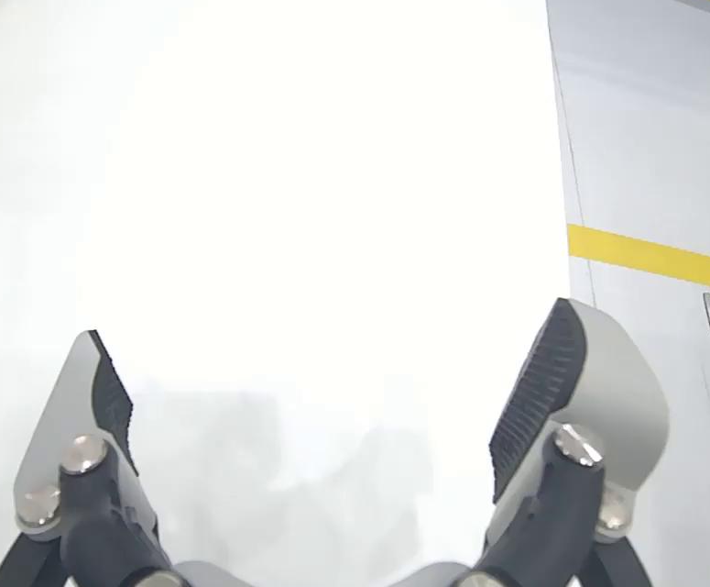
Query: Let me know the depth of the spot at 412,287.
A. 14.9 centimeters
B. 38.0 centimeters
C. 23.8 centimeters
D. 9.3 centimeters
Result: C. 23.8 centimeters
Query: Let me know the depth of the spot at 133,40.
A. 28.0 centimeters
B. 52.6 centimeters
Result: A. 28.0 centimeters
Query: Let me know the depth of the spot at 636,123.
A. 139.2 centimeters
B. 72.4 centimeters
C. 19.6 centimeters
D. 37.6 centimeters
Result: A. 139.2 centimeters
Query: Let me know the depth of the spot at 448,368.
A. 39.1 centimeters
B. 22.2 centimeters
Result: B. 22.2 centimeters
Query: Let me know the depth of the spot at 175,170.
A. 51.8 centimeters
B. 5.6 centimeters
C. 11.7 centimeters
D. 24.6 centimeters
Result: D. 24.6 centimeters
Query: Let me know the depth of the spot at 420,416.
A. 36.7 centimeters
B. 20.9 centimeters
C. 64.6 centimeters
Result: B. 20.9 centimeters
